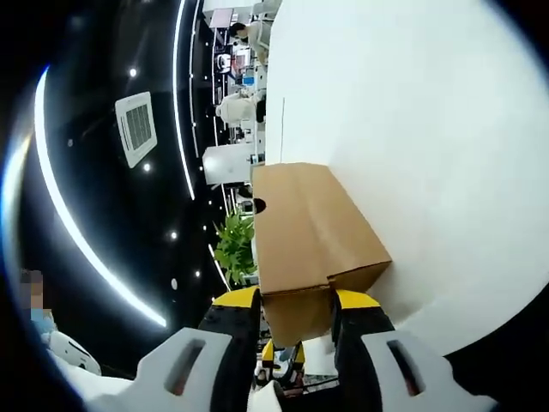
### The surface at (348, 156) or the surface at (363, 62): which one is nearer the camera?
The surface at (363, 62) is nearer the lens.

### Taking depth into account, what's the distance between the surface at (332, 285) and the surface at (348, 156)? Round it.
Around 13 centimeters.

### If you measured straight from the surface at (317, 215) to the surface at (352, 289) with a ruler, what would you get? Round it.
Estimated: 7 centimeters.

